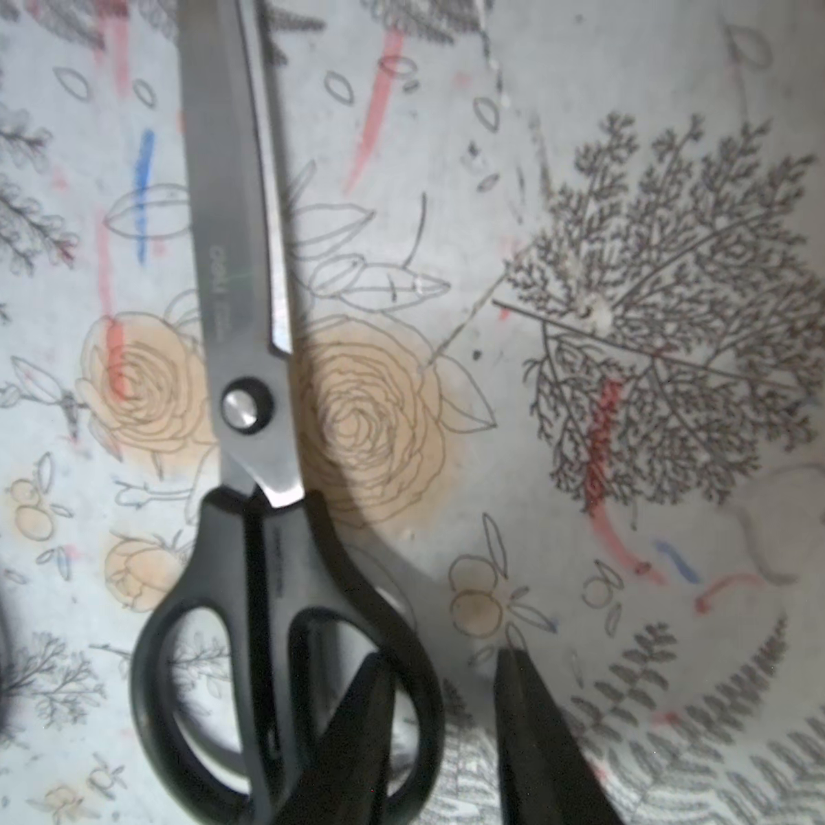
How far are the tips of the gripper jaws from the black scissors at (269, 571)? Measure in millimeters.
41

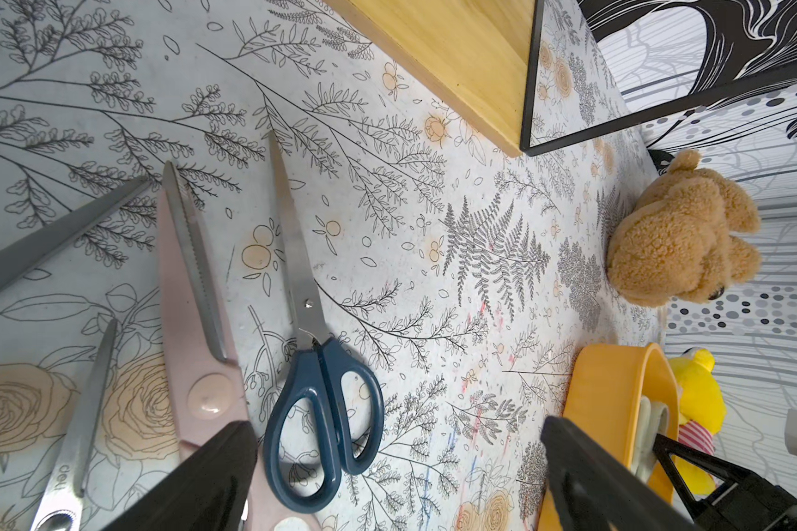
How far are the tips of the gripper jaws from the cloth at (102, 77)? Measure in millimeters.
155

